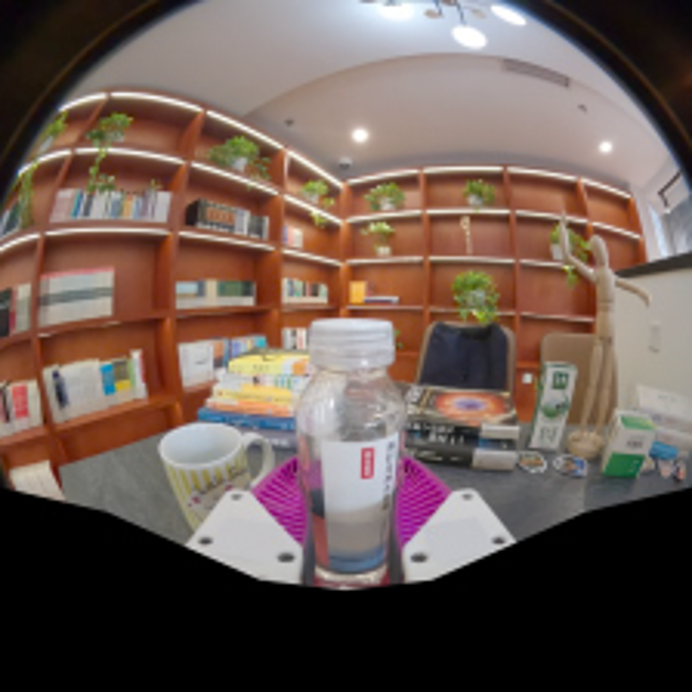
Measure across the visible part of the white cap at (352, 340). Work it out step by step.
Real span ≈ 2.0 cm
Opposite edges: (352, 319), (352, 369)
Span in the image = 369 − 319 = 50 px
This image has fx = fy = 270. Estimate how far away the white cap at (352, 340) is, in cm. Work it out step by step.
Depth = focal length × real span ÷ span in the image = 270 × 2.0 ÷ 50 = 10.8 cm
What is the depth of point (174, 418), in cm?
120.1
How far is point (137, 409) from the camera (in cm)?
94.6
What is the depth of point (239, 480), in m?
0.186
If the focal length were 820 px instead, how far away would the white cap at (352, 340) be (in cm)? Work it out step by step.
Depth = focal length × real span ÷ span in the image = 820 × 2.0 ÷ 50 = 32.8 cm
